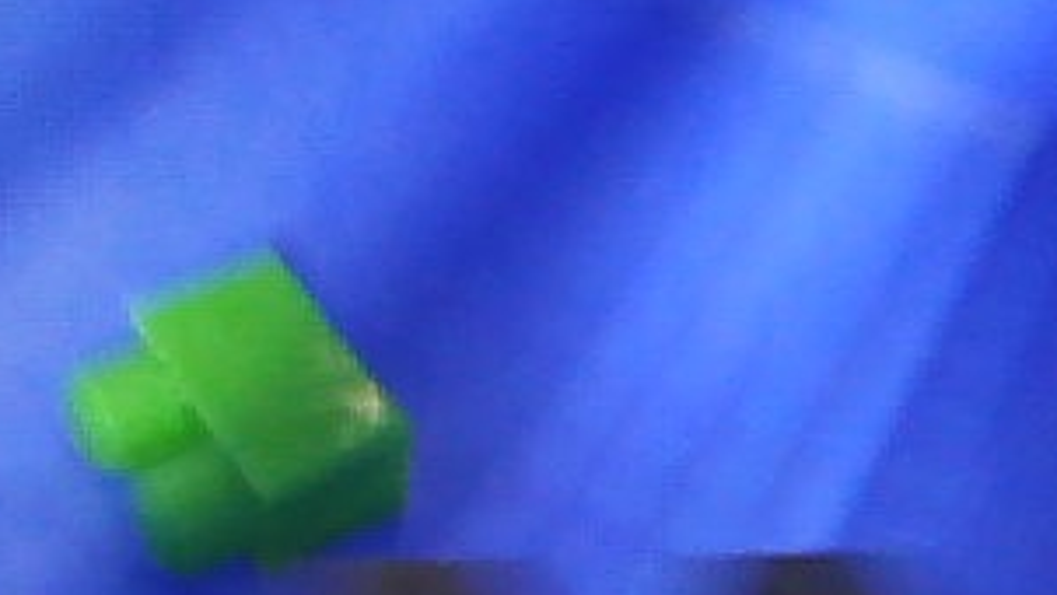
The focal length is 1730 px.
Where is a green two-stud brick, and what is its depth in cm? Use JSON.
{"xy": [260, 442], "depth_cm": 38.0}
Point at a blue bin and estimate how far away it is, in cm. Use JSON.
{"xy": [852, 22], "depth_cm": 55.9}
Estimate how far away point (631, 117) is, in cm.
52.8
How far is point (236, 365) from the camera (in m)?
0.39
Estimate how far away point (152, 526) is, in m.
0.38
